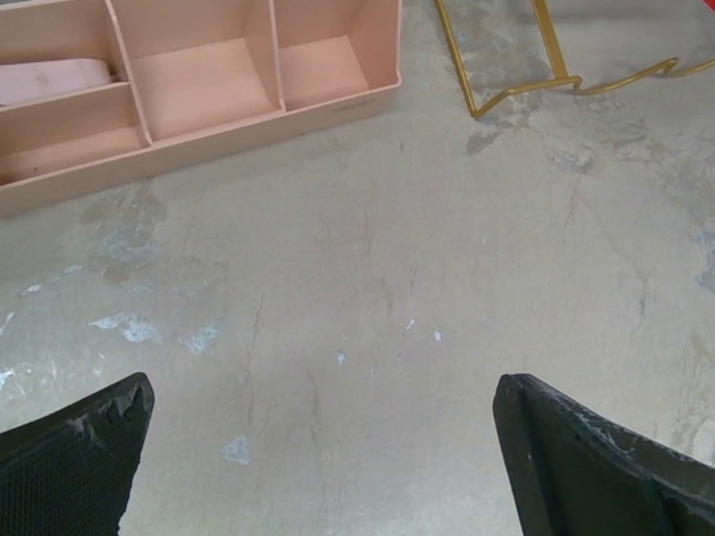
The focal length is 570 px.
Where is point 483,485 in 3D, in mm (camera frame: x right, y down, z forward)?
(87, 149, 383)

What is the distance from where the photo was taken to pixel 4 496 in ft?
0.280

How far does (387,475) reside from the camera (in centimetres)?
36.2

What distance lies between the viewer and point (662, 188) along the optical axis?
48.7 centimetres

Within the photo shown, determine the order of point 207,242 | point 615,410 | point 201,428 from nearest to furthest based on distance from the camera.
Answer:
point 201,428 → point 207,242 → point 615,410

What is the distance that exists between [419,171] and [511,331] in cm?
13.4

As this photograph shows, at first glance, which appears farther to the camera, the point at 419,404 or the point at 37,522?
the point at 419,404

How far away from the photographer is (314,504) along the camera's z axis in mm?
345

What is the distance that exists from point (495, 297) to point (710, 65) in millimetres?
336

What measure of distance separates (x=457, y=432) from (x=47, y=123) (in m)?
0.309

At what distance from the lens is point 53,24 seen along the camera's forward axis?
27.8 centimetres

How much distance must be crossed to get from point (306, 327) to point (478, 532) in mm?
181

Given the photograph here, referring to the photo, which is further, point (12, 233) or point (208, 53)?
point (208, 53)

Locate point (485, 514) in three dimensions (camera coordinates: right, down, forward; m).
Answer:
(0.087, 0.168, 0.379)

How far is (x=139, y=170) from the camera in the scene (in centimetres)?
33.4

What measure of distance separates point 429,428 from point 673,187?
0.310 m

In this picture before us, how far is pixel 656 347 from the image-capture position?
0.453m

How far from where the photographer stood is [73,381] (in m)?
0.316

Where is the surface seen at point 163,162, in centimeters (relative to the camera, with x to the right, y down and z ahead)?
(-11.3, -6.1, 33.5)

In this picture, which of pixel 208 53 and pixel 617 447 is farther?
pixel 208 53

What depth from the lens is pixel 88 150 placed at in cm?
33.2

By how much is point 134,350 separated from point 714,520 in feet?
1.035

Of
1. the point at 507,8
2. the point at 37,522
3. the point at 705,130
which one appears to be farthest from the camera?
the point at 705,130
